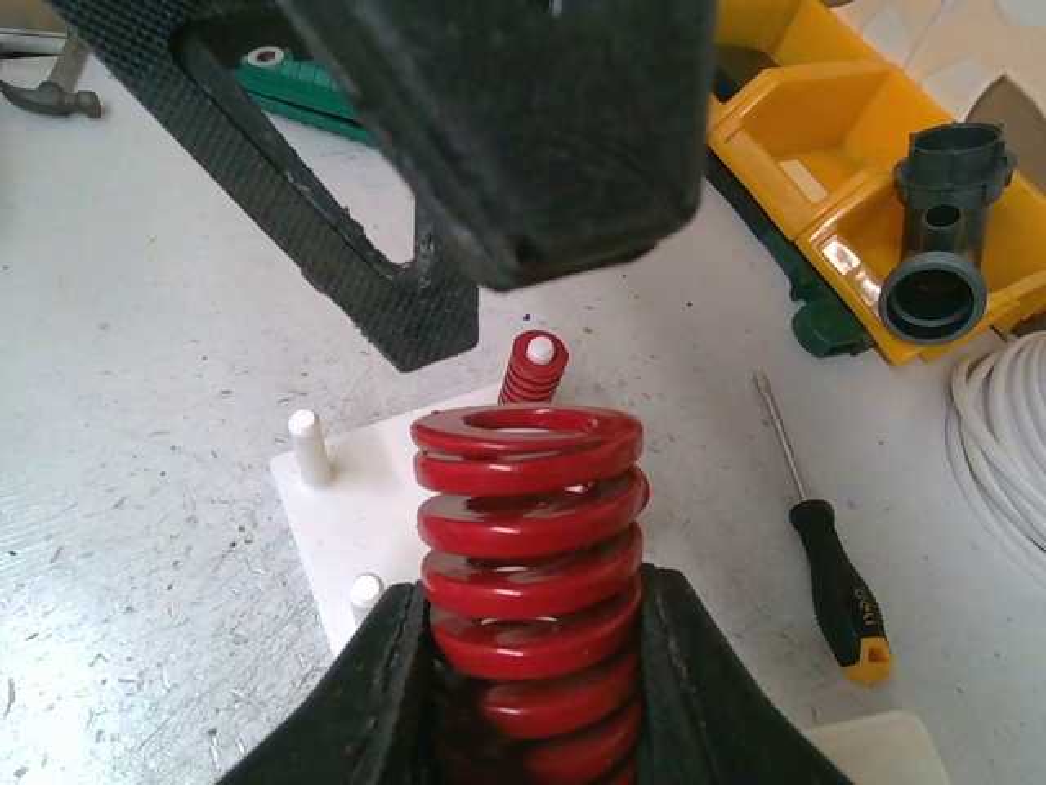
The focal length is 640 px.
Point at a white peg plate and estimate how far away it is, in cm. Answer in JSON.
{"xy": [368, 507], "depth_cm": 31.9}
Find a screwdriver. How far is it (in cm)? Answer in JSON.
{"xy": [834, 581], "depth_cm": 33.3}
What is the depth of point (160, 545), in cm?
30.1
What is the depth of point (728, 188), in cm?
51.7
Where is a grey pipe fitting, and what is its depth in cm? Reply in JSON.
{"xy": [935, 247], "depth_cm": 39.3}
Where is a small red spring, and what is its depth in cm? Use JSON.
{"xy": [531, 372], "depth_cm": 32.2}
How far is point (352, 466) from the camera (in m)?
0.330
